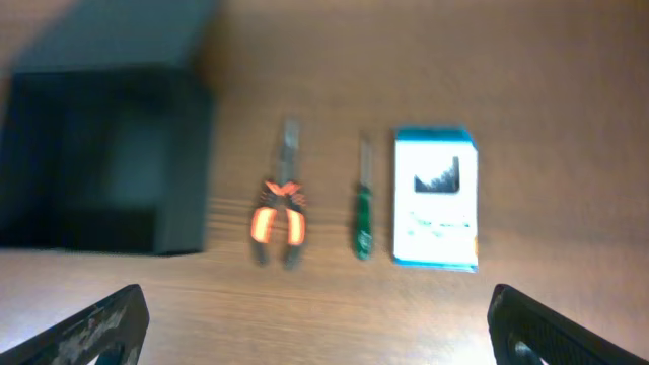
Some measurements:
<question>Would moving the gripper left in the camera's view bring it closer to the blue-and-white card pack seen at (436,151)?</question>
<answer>no</answer>
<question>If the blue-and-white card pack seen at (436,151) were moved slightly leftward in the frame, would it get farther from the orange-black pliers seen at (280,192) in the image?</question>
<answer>no</answer>
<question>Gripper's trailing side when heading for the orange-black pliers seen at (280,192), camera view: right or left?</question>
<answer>right</answer>
